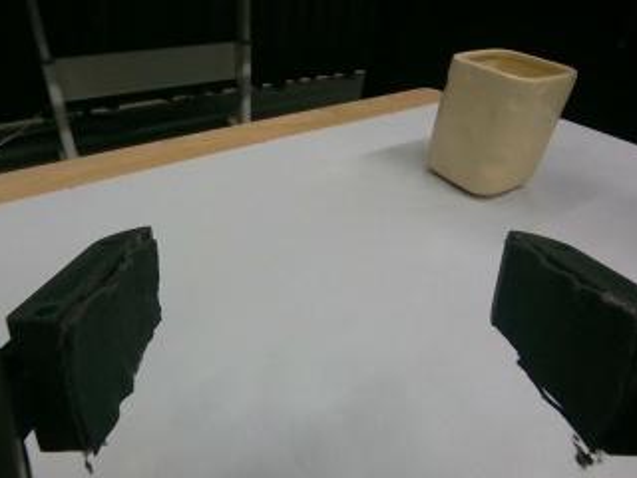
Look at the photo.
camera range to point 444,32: 123 cm
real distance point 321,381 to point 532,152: 29 cm
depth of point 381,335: 26 cm
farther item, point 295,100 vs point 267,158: point 295,100
